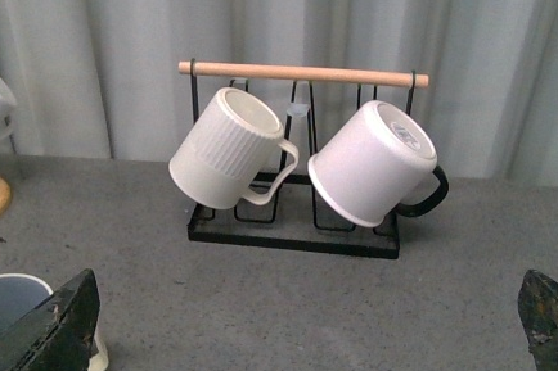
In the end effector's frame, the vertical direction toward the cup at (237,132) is down.
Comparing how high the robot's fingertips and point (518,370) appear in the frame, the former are higher.
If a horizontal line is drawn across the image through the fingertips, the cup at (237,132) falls above it.
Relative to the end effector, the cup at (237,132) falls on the left.
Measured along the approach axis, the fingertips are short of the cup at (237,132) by 345 mm.
